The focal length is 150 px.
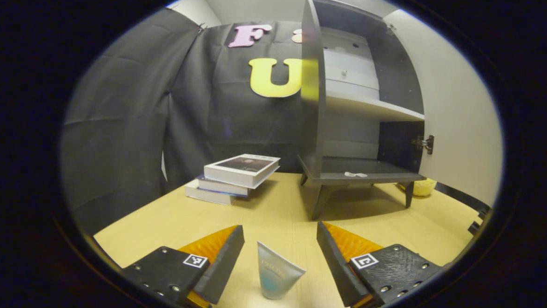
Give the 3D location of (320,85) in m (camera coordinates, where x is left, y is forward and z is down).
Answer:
(-0.095, 0.268, -0.161)

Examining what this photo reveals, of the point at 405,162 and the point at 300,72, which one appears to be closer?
the point at 405,162

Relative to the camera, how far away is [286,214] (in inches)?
15.09

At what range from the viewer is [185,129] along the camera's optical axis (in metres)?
0.745

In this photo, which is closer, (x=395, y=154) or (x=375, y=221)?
(x=375, y=221)

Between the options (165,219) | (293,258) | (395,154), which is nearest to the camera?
(293,258)

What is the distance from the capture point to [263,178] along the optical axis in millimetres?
437

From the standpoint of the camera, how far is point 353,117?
0.523 meters

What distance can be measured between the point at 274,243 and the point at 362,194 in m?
0.420

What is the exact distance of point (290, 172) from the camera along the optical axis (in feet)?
2.602

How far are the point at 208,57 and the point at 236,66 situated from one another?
9.62 inches

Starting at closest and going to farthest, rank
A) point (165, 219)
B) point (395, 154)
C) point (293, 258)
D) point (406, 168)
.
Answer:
1. point (293, 258)
2. point (165, 219)
3. point (406, 168)
4. point (395, 154)

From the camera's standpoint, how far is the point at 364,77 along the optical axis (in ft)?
1.692

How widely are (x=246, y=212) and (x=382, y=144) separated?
0.607m

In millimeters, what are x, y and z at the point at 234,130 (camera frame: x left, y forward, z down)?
(208, 762, -140)

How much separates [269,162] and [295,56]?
30.08 inches

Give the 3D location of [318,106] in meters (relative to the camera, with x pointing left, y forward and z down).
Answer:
(-0.091, 0.281, -0.110)

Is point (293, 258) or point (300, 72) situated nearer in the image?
point (293, 258)

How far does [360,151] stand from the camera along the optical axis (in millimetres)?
552

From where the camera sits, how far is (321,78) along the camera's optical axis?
0.264 m

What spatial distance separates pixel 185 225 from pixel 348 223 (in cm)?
41.9

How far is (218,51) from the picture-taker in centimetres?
71.5

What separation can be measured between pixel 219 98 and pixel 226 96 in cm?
4.5
